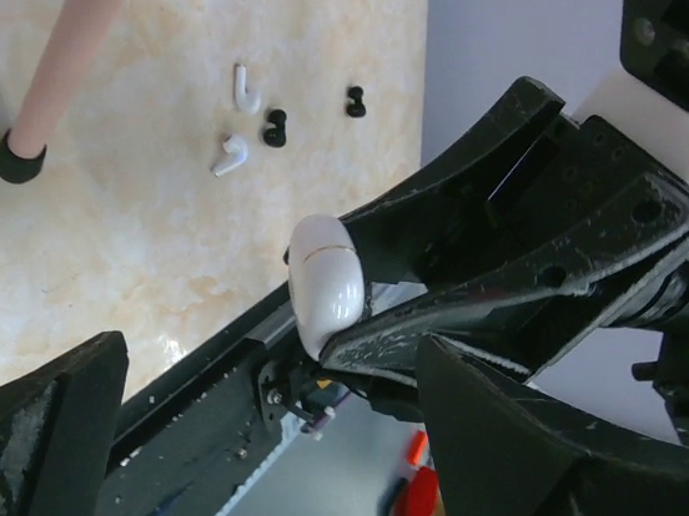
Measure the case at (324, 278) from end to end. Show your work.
Physical size ≈ 4.4 cm
Edges: (312, 215), (335, 332)
Apparent size = √((335 − 312)² + (332 − 215)²) = 119 px
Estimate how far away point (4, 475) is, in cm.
8.2
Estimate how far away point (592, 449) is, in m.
0.077
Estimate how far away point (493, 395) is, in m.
0.101
